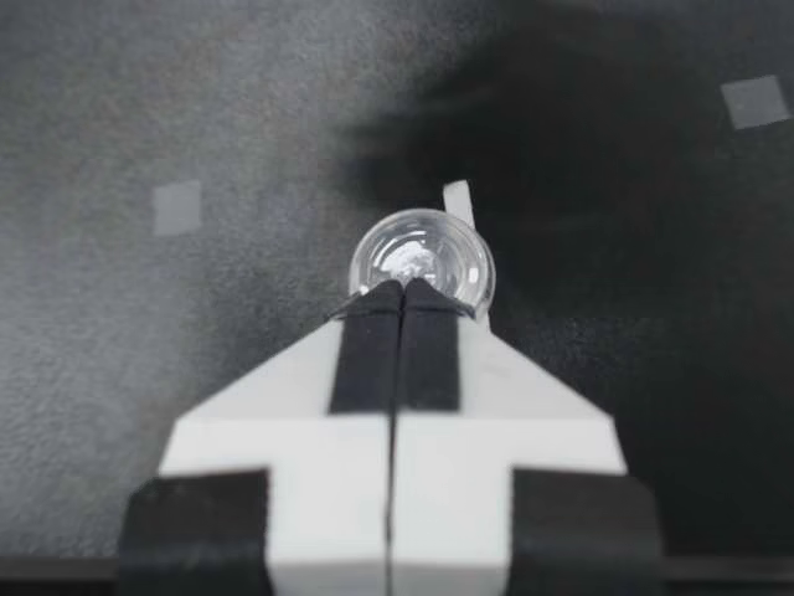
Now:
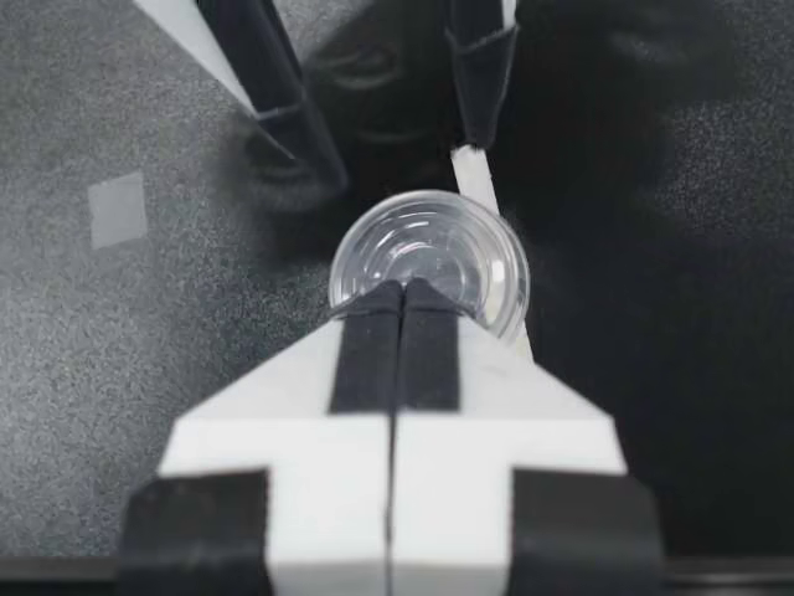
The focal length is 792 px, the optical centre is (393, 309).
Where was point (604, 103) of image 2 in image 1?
[565, 156]
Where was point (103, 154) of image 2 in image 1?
[169, 164]
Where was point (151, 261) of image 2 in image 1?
[202, 249]
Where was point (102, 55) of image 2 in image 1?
[174, 87]
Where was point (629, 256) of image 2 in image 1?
[576, 269]
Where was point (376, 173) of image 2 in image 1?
[387, 194]
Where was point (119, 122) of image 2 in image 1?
[184, 140]
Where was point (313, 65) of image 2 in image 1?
[343, 109]
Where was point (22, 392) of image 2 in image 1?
[86, 346]
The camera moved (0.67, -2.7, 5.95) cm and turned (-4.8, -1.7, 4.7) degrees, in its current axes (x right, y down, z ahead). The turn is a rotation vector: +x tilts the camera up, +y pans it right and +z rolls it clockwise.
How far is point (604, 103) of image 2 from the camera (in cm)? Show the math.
Same point in image 1: (565, 156)
Lens distortion: small
With the camera's turn undone = (565, 156) rotated by (4.8, 1.7, -4.7) degrees = (577, 70)
Parallax in y = 70 − 103 = -33 px
Pixels from centre = 70 − 309 = -239 px
Depth = (focal length × move down − pixels from centre × move ahead) ÷ parallax = (792 × (-2.7) − (-239) × 5.95) ÷ (-33) = (-2138.4 − (-1422.05)) ÷ (-33) = -716.35 ÷ (-33) = 21.7 cm
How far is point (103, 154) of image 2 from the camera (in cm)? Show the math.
Same point in image 1: (169, 164)
Lens distortion: small
With the camera's turn undone = (169, 164) rotated by (4.8, 1.7, -4.7) degrees = (176, 114)
Parallax in x = 176 − 103 = 73 px
Pixels from centre = 176 − 393 = -217 px
Depth = (focal length × move right − pixels from centre × move ahead) ÷ parallax = (792 × 0.67 − (-217) × 5.95) ÷ 73 = (530.64 − (-1291.15)) ÷ 73 = 1821.79 ÷ 73 = 25.0 cm
